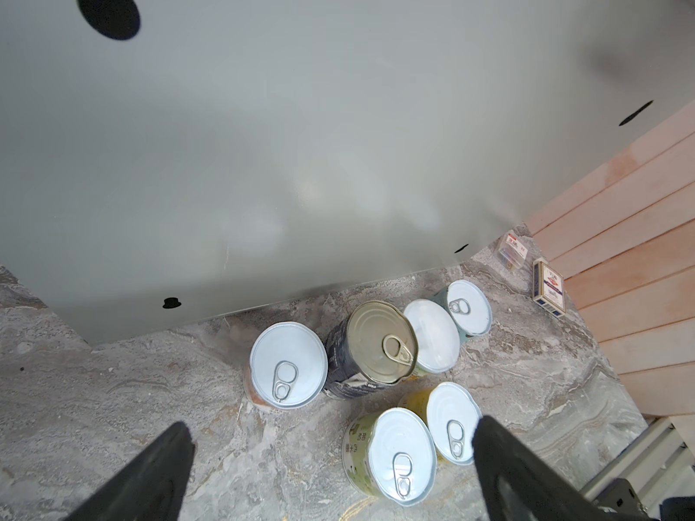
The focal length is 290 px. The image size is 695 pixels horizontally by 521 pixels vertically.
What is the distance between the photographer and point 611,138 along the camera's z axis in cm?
30.3

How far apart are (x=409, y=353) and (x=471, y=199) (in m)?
0.154

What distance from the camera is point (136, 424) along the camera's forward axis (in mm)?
249

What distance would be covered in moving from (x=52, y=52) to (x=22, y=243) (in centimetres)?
10.1

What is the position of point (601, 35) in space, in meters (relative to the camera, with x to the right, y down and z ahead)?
(0.139, -0.115, 0.173)

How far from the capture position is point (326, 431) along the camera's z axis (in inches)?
12.30

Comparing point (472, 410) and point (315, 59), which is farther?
point (472, 410)

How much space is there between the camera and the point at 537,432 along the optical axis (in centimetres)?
43.1

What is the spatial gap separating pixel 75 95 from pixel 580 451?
25.48 inches

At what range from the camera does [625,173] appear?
60.3cm

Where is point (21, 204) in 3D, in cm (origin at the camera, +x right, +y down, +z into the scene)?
(-14.1, -2.3, 11.9)

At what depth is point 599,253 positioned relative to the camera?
2.104 feet

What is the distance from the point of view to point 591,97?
223 millimetres

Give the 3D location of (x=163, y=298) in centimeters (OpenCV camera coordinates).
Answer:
(-15.3, 2.9, 23.4)

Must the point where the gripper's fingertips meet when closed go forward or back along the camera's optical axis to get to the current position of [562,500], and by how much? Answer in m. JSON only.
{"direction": "back", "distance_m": 0.029}

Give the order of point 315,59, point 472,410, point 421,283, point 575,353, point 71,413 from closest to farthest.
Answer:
point 315,59 < point 71,413 < point 472,410 < point 421,283 < point 575,353

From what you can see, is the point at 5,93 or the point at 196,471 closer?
the point at 5,93

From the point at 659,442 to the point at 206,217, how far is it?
2.565 ft

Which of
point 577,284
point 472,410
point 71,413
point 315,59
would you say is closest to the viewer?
point 315,59

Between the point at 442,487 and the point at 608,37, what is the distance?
398 mm

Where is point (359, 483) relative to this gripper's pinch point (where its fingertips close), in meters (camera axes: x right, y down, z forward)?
(0.017, 0.151, 0.190)

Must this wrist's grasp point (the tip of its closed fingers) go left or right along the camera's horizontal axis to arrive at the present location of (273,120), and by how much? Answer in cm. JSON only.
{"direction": "left", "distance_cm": 2.8}

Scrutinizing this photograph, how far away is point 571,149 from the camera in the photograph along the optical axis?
288 millimetres

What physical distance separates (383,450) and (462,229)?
0.249 m

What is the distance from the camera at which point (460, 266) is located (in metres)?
0.529

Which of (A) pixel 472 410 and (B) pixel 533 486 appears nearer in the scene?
(B) pixel 533 486

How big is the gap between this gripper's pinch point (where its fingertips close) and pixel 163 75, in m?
0.129
